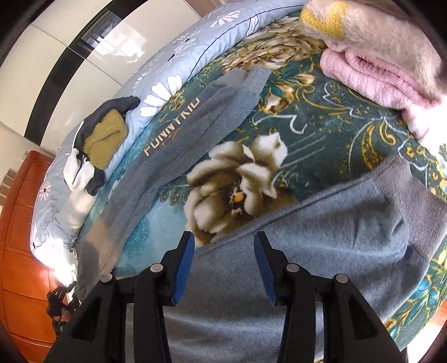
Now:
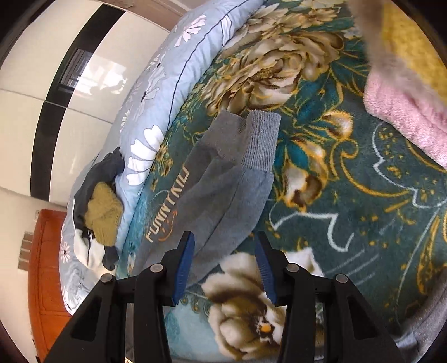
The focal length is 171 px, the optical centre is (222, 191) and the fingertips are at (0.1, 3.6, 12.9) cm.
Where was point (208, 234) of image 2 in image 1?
[207, 127]
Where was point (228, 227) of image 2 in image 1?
[223, 120]
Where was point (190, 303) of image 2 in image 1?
[170, 197]
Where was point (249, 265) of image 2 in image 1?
[232, 148]
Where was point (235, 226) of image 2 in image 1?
[228, 118]
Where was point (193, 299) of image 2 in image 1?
[174, 191]
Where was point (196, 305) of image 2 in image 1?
[176, 196]
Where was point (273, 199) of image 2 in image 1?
[257, 110]
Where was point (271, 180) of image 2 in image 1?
[257, 99]
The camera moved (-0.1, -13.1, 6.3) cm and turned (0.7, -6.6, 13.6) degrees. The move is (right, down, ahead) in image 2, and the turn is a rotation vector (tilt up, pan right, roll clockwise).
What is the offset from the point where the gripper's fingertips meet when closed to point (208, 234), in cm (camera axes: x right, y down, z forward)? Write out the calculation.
Match in image 1: (207, 127)
Lens distortion: small
Corrected for the turn = (207, 127) rotated by (-0.7, 6.6, -13.6) degrees = (212, 133)
Disparity in y = 133 - 234 = -101 px
Pixels from centre = 133 - 191 = -58 px
Depth = (focal length * move down - pixels from centre * move ahead) / disparity = (171 * (-13.1) - (-58) * 6.3) / (-101) = (-2240.1 - (-365.4)) / (-101) = -1874.7 / (-101) = 18.6 cm
Right of the camera = (x - centre x) * depth / focal length = (208 - 222) * 18.6 / 171 = -1.5 cm
Down from the camera = (y - centre y) * depth / focal length = (234 - 191) * 18.6 / 171 = 4.7 cm
Offset = (right, down, depth) - fingertips = (-1.5, 4.7, 18.6) - (0.1, 3.6, 12.9) = (-1.6, 1.1, 5.7) cm
If I closed now, would that point be between the fingertips? no
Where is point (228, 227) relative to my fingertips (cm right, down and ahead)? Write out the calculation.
Match in image 1: (223, 120)
Lens distortion: small
Corrected for the turn = (223, 120) rotated by (-0.7, 6.6, -13.6) degrees = (226, 122)
Disparity in y = 122 - 227 = -105 px
Pixels from centre = 122 - 191 = -69 px
Depth = (focal length * move down - pixels from centre * move ahead) / disparity = (171 * (-13.1) - (-69) * 6.3) / (-105) = (-2240.1 - (-434.7)) / (-105) = -1805.4 / (-105) = 17.2 cm
Right of the camera = (x - centre x) * depth / focal length = (228 - 222) * 17.2 / 171 = 0.6 cm
Down from the camera = (y - centre y) * depth / focal length = (227 - 191) * 17.2 / 171 = 3.6 cm
Offset = (right, down, depth) - fingertips = (0.6, 3.6, 17.2) - (0.1, 3.6, 12.9) = (0.5, 0.0, 4.3) cm
If I closed now, would that point be between the fingertips? no
